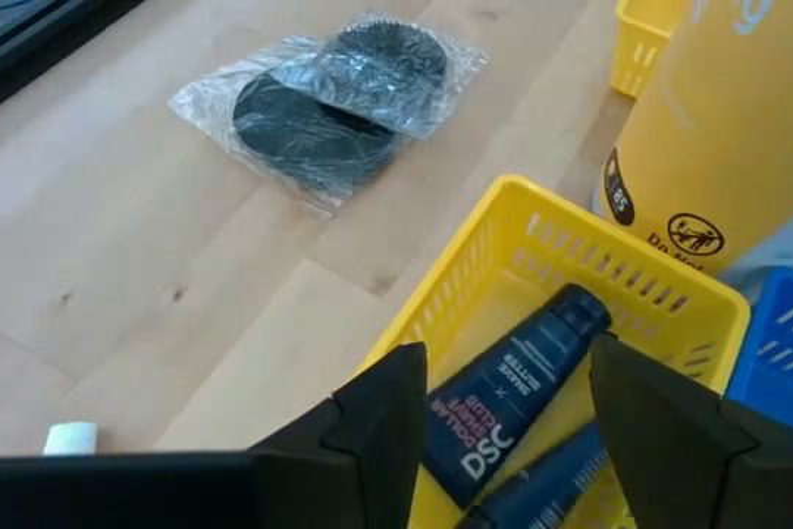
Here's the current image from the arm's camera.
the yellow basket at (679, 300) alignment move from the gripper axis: 0.080 m to the right / 0.024 m down
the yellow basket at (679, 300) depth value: 0.197 m
